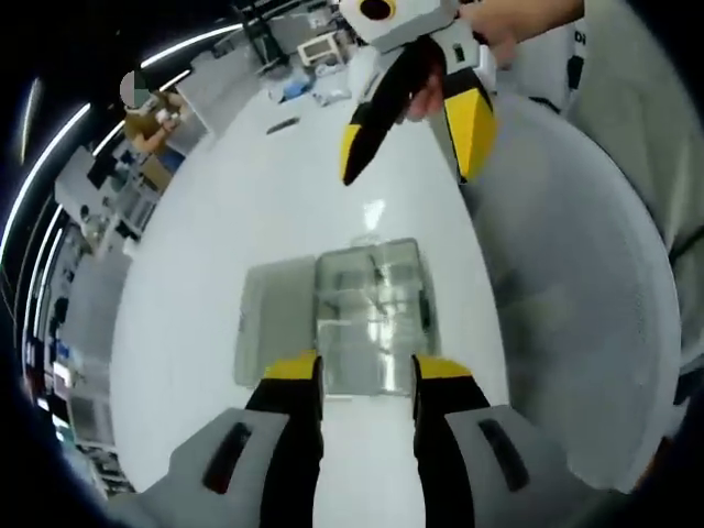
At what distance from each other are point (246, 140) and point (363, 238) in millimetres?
658

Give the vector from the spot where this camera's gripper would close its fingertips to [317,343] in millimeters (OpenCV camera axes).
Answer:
(-45, 41, 108)

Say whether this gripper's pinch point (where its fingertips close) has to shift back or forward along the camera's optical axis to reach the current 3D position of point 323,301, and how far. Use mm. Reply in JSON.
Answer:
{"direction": "forward", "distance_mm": 132}

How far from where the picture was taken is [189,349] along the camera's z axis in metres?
0.323

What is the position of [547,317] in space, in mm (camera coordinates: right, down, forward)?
(204, 66, 192)

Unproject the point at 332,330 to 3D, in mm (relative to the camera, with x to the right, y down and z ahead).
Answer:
(-34, 85, 261)

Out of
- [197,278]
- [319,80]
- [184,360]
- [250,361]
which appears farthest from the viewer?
[319,80]

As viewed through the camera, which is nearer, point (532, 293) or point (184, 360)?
point (532, 293)

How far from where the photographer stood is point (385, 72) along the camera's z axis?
0.144m

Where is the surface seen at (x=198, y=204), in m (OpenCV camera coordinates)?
(-0.492, -0.160, 0.565)

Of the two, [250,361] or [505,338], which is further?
[250,361]

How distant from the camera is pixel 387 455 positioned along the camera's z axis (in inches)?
7.22

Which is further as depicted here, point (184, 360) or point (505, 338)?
point (184, 360)

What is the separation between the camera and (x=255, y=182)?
49.4 centimetres

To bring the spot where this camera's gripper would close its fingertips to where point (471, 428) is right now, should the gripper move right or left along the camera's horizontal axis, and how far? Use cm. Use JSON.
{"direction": "right", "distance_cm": 3.5}

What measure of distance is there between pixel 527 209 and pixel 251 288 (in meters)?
0.378

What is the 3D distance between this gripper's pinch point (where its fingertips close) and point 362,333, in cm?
13.6

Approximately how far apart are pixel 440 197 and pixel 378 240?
11.3cm

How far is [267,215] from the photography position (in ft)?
1.365

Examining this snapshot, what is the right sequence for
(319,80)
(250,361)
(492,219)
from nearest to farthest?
(250,361) < (492,219) < (319,80)

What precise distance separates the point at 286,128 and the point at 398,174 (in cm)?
45.0

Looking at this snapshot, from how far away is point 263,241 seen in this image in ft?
1.263

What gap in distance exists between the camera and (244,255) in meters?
0.383

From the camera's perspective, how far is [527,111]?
178 mm

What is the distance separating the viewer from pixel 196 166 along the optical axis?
0.775 meters

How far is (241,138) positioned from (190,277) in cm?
58.3

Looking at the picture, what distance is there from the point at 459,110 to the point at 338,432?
0.302 m
